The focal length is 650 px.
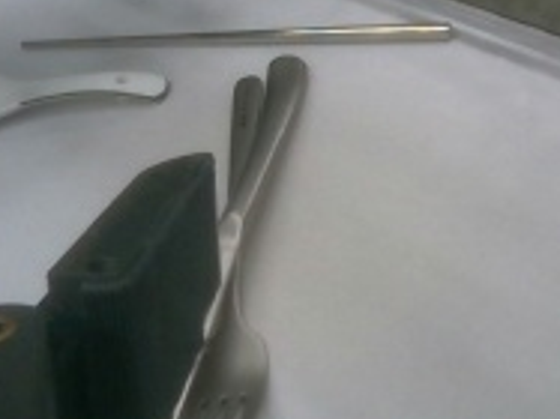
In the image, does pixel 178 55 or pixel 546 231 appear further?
pixel 178 55

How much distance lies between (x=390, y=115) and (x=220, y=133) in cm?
7.4

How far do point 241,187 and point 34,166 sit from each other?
103 mm

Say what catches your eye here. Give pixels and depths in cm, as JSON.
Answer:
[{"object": "fork", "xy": [229, 378], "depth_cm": 20.3}]

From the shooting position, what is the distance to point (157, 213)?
0.08 metres

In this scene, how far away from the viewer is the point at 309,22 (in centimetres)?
32.4

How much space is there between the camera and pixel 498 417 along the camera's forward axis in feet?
0.58

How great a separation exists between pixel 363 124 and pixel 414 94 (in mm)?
27

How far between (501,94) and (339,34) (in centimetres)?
8.9

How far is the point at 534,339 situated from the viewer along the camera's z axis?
189mm

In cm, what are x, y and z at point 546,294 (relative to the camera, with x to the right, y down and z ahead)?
(8.3, 2.7, 19.6)

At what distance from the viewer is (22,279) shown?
0.838 feet

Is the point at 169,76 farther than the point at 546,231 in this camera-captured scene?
Yes

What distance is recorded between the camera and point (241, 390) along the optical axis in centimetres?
20.0

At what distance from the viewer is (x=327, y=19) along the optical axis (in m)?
0.32

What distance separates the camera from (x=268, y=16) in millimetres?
335

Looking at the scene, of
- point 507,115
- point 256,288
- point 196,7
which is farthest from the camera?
point 196,7

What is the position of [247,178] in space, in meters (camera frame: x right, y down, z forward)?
(-0.012, -0.013, 0.257)
